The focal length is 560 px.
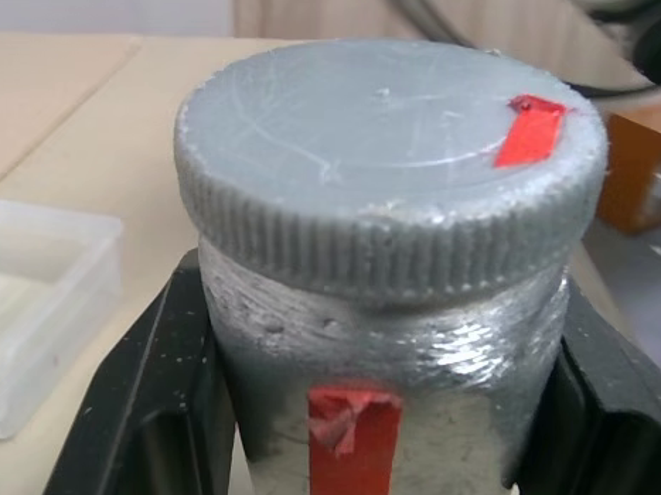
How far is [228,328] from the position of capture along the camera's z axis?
0.064 meters

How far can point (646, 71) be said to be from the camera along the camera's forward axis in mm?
295

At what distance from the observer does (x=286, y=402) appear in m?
0.064

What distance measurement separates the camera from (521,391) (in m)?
0.064

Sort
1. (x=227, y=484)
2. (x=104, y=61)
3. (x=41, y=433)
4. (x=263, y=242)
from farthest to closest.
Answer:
(x=104, y=61) > (x=41, y=433) > (x=227, y=484) > (x=263, y=242)

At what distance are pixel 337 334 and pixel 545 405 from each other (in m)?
0.030

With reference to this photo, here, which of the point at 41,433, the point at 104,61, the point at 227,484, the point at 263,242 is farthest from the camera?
the point at 104,61

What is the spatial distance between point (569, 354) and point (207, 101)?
52 millimetres

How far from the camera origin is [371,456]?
6.4 centimetres

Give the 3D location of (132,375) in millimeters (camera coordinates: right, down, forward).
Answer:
(-23, 15, 63)

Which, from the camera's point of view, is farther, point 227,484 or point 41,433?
point 41,433

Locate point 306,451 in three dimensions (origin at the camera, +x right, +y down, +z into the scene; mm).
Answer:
(-3, 24, 67)

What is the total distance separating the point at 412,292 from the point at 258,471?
0.041 metres

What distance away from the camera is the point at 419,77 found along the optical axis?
69 mm

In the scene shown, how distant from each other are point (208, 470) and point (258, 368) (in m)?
0.013

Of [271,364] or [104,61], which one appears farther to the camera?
[104,61]

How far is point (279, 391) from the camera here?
6.4 cm

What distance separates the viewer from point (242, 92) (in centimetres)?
6.6

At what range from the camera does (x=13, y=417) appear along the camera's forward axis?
0.204m

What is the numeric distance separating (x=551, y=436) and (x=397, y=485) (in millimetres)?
20

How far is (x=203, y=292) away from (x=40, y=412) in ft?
0.597

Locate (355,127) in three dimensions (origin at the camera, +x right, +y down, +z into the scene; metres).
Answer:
(0.003, -0.013, 0.060)
